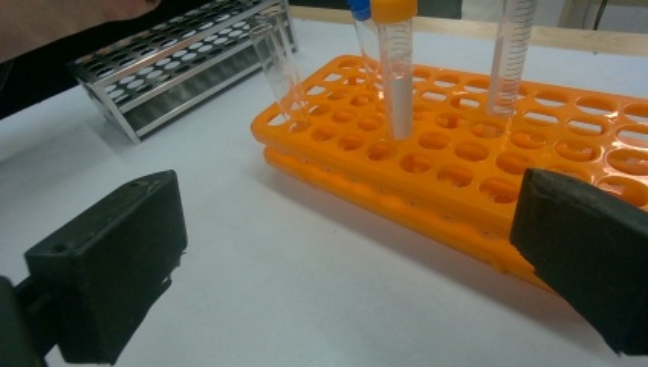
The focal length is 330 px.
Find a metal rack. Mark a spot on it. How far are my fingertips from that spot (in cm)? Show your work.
Where the fingertips would meet: at (349, 202), depth ≈ 11.2 cm
Metal rack: at (152, 74), depth ≈ 34.8 cm
Forward = object depth − fingertip depth = 34.8 − 11.2 = 23.6 cm
Right of the fingertips ≈ -18.9 cm
Down from the fingertips ≈ -12.1 cm
Distance = √(forward² + right² + down²) = √(23.6² + (-18.9)² + (-12.1)²) = 32.6 cm
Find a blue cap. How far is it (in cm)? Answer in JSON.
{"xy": [362, 16], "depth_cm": 18.5}
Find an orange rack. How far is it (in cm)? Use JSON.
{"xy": [437, 179], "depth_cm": 17.4}
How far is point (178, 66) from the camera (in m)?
0.365
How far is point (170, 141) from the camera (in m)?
0.347
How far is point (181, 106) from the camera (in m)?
0.373
